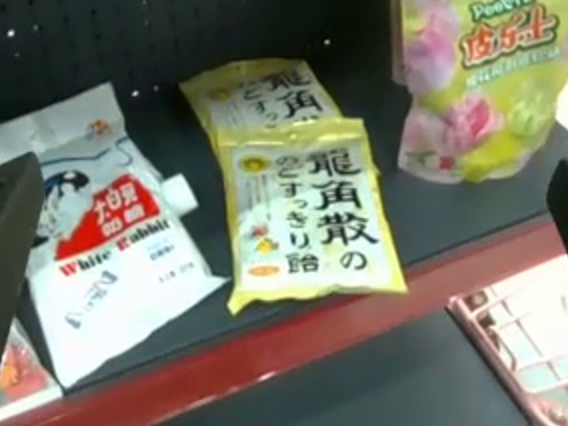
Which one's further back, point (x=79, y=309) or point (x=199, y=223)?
For point (x=79, y=309) versus point (x=199, y=223), the deeper object is point (x=199, y=223).
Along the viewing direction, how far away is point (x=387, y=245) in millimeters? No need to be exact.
Relative to the camera, point (x=387, y=245) sits at a depth of 513 mm.
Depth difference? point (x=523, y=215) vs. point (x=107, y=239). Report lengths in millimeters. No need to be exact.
The distance from the camera to point (x=523, y=215) exceeds that to point (x=107, y=239) by 87 mm.
